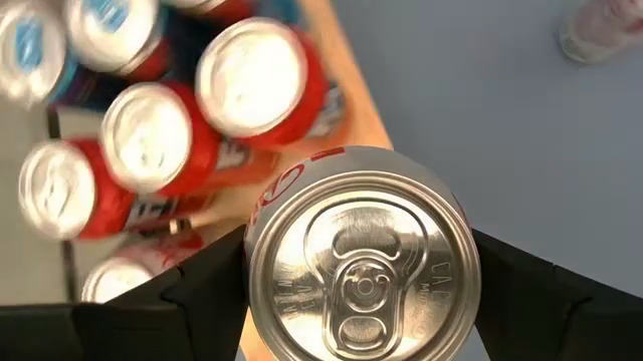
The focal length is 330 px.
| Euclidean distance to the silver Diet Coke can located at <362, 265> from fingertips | 2 centimeters |
